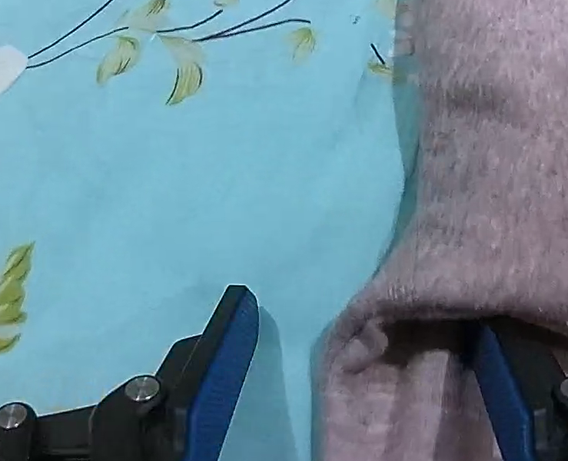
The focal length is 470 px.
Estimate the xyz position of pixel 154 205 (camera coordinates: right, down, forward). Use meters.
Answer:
(-0.042, -0.007, 0.149)

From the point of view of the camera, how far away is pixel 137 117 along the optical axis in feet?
0.540

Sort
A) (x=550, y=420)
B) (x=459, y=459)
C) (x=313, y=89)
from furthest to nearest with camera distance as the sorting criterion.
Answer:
(x=313, y=89) > (x=459, y=459) > (x=550, y=420)

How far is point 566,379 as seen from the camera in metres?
0.074

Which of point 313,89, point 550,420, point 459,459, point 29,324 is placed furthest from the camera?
point 313,89

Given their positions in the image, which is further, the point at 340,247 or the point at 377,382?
the point at 340,247

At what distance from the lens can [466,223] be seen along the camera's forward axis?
10.5 cm

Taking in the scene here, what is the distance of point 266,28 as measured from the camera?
7.12 inches

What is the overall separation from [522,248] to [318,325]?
0.058 meters

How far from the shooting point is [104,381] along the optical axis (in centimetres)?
12.3

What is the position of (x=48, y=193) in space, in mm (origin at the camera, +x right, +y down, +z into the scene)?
(-83, -11, 151)

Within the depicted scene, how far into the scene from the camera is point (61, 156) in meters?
0.158

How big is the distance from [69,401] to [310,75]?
138mm

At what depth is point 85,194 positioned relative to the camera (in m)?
0.151

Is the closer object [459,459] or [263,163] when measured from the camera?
[459,459]

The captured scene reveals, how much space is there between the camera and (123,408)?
7.8 centimetres

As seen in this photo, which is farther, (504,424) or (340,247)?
(340,247)

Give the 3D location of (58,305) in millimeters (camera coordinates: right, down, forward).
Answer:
(-70, 24, 133)

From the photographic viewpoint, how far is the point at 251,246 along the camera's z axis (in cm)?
14.2

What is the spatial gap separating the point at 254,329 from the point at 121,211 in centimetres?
6.1

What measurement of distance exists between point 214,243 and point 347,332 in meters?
0.052

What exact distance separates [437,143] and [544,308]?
5.3cm
